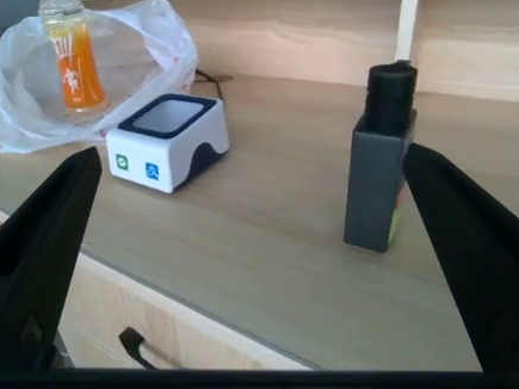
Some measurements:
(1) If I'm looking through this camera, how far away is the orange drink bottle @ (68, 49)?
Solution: Roughly 24.1 inches from the viewpoint.
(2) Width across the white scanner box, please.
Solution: Just about 5.6 inches.
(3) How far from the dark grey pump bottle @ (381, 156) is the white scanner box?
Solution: Somewhere around 8.2 inches.
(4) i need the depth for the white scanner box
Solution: Looks like 15.6 inches.
